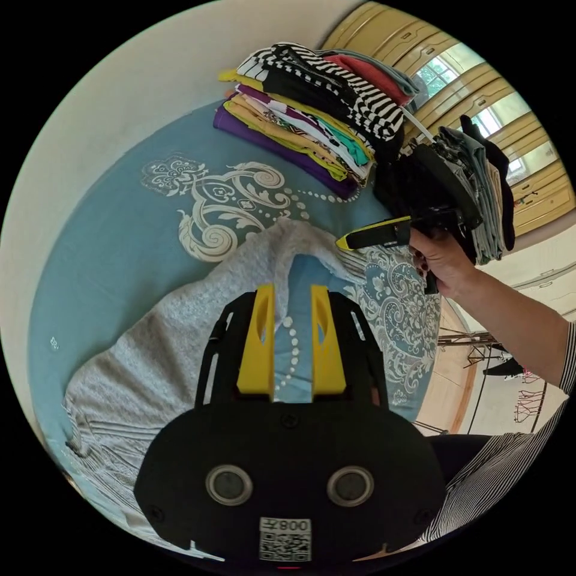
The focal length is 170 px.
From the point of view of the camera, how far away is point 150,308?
0.542ft

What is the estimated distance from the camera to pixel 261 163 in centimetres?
27.5

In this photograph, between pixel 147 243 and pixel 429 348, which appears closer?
pixel 147 243

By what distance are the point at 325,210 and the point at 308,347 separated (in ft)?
0.822

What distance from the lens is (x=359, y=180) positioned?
30.2 cm

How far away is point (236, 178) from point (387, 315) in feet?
1.259

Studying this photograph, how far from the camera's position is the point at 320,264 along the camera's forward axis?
10.59 inches

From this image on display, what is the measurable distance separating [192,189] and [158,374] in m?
0.268

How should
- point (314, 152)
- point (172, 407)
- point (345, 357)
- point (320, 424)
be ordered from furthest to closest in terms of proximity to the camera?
point (314, 152) > point (172, 407) > point (345, 357) > point (320, 424)

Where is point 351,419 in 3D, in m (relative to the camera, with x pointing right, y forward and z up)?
(0.020, 0.046, -0.044)

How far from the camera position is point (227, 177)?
0.788 ft

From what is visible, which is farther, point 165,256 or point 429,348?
point 429,348

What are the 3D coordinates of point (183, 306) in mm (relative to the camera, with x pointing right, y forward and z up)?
(-125, 173, -17)

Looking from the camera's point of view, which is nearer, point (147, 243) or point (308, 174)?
point (147, 243)

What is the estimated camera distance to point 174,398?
15.3 centimetres

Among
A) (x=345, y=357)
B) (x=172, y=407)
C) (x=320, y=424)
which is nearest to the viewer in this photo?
(x=320, y=424)

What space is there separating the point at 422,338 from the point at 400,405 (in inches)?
6.80

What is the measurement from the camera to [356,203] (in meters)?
0.346

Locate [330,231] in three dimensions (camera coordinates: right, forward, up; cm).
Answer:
(7.3, 29.4, 11.1)

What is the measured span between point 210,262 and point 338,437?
0.223m

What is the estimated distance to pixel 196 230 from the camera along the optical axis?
0.207 metres

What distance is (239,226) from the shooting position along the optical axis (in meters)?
0.232

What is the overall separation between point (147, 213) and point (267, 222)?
19.0 centimetres
